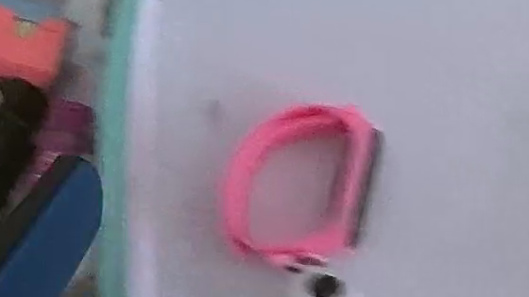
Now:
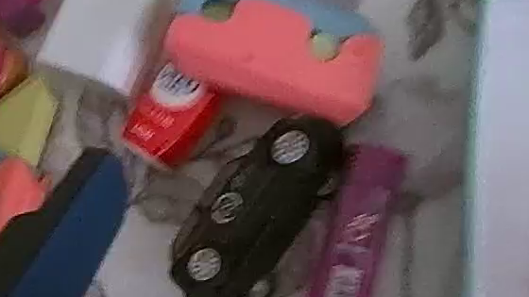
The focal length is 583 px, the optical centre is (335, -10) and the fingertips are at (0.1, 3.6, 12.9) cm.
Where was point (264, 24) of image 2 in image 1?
out of view
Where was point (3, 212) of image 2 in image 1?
out of view
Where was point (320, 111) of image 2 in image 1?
[23, 77]
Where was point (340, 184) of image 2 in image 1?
[40, 132]
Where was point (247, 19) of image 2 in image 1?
out of view
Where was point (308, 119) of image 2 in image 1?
[12, 82]
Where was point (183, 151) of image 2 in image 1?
out of view
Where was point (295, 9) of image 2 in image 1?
[3, 4]
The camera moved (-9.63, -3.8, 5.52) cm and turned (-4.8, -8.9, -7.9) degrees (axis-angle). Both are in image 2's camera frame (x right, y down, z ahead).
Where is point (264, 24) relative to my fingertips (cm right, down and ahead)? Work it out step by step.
In image 1: out of view, so can't triangulate
Depth by eye ~ 19.1 cm
Right of the camera = (x - centre x) * depth / focal length = (264 - 335) * 19.1 / 583 = -2.3 cm
Down from the camera = (y - centre y) * depth / focal length = (24 - (-10)) * 19.1 / 583 = 1.1 cm
From the fingertips = (right, down, depth) - fingertips = (-2.3, 1.1, 19.1) - (0.1, 3.6, 12.9) = (-2.4, -2.5, 6.2) cm
Is that point where the fingertips would close? no
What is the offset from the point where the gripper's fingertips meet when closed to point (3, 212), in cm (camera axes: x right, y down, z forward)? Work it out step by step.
In image 1: out of view, so can't triangulate
Depth by eye ~ 17.7 cm
Right of the camera ~ -12.2 cm
Down from the camera ~ 8.2 cm
From the fingertips = (right, down, depth) - fingertips = (-12.2, 8.2, 17.7) - (0.1, 3.6, 12.9) = (-12.3, 4.6, 4.8) cm
Is that point where the fingertips would close? no
